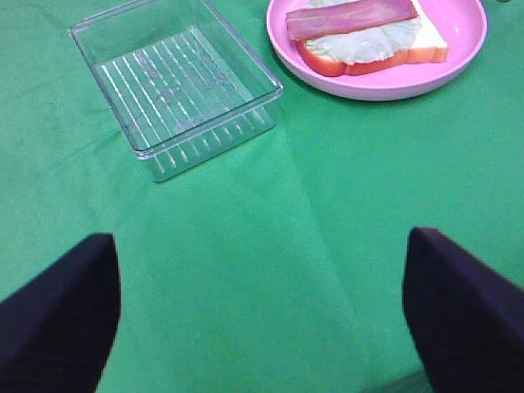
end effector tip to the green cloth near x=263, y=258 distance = 11 in
